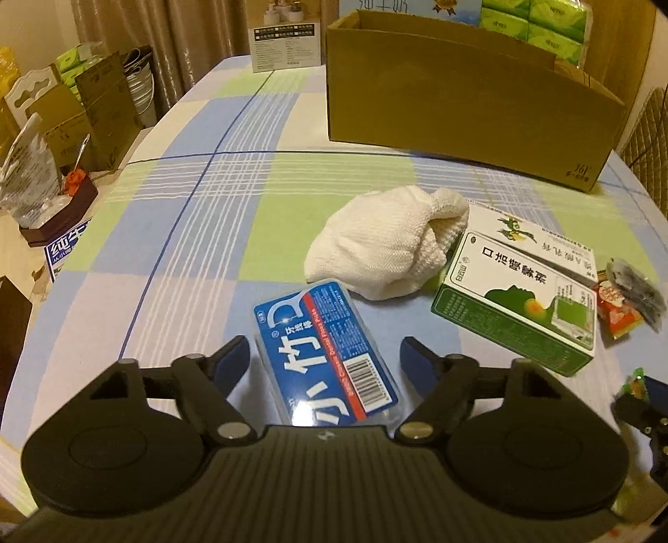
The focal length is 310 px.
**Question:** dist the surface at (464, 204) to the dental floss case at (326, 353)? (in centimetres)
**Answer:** That's roughly 13.4 cm.

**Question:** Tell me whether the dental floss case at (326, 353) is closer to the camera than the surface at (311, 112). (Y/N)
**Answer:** Y

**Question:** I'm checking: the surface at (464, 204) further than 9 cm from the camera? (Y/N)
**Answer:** Y

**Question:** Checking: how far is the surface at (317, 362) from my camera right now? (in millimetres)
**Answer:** Close to 139 mm.

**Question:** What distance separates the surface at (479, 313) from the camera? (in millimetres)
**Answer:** Depth: 166 mm.

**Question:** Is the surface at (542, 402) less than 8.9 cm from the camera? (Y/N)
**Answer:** Y

